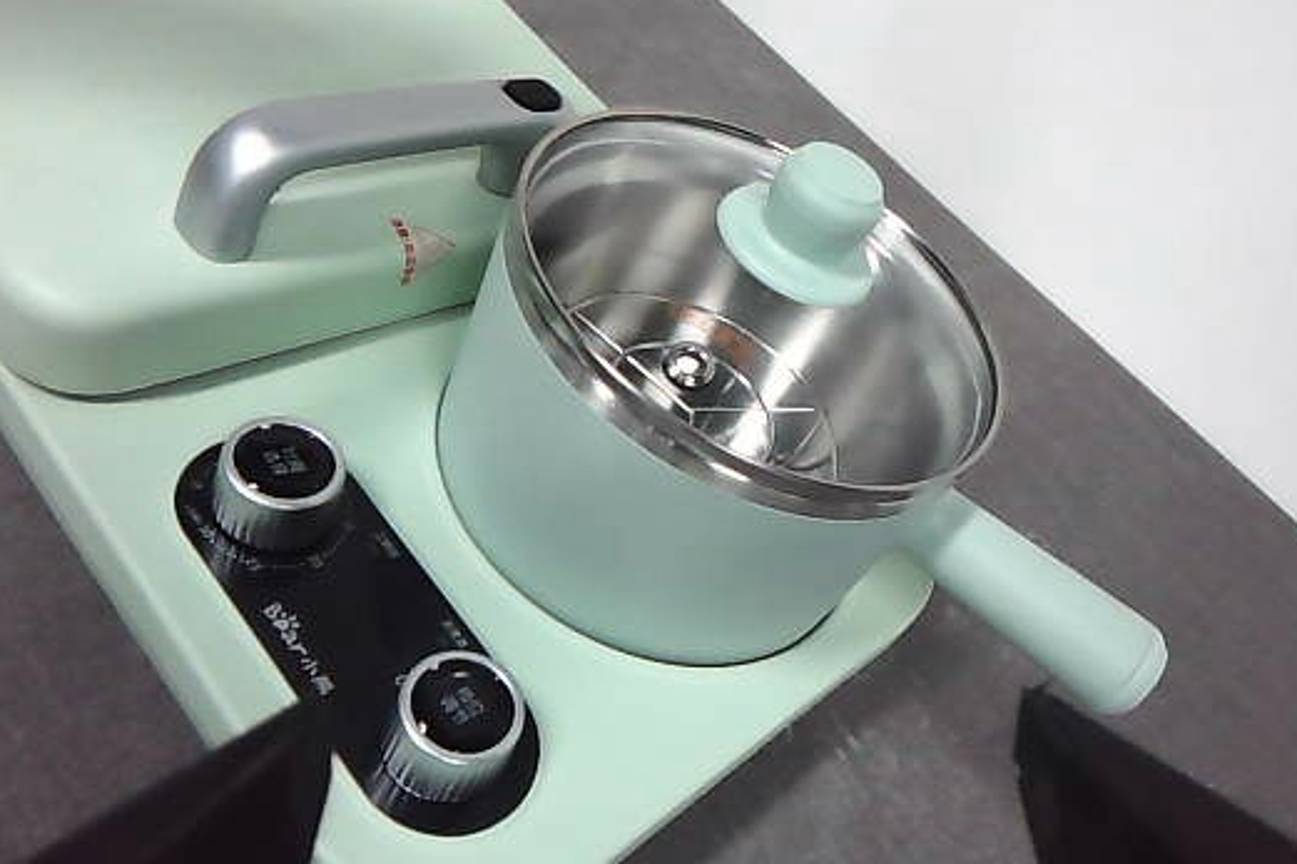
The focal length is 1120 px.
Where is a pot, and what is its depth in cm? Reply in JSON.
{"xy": [723, 392], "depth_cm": 38.2}
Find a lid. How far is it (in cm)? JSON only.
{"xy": [807, 377], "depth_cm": 38.7}
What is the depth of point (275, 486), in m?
0.30
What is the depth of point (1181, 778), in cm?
10.1
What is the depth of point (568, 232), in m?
0.35
